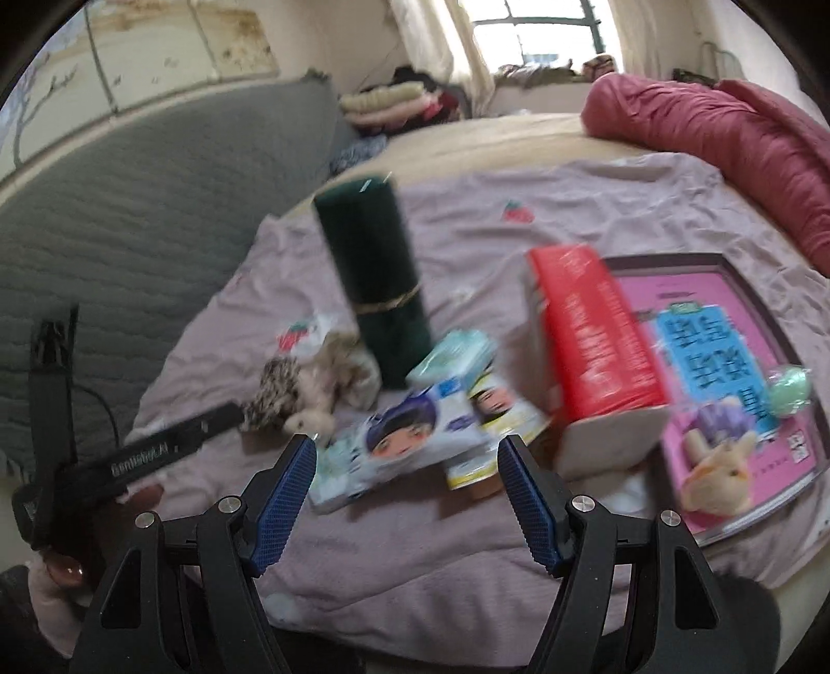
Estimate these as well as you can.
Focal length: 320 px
<question>Is the tall dark green cylinder too wide for the fingers, given they open to 10 centimeters? Return JSON.</question>
<answer>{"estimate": false}</answer>
<question>The red box near x=592, y=332 stays where it is. Does the tall dark green cylinder need to be moved left or right to reach it? Return JSON.</question>
<answer>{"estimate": "right"}</answer>
<question>hey, in this photo is the cartoon-printed tissue pack on the left or right side of the red box near x=592, y=332? Return JSON.</question>
<answer>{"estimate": "left"}</answer>
<question>Which way does the cartoon-printed tissue pack have to go in the picture to reach the tall dark green cylinder? Up or down? Return JSON.</question>
<answer>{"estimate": "up"}</answer>
<question>In this photo, would you say the cartoon-printed tissue pack is down or up from the red box near x=592, y=332? Return JSON.</question>
<answer>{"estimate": "down"}</answer>
